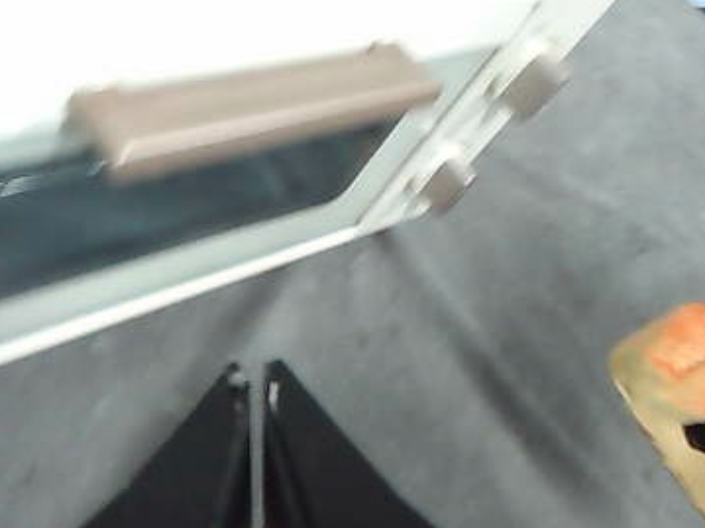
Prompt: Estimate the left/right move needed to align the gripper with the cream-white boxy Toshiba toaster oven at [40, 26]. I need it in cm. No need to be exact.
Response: left 6 centimeters

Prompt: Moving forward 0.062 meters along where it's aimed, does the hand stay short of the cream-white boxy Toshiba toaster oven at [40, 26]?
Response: yes

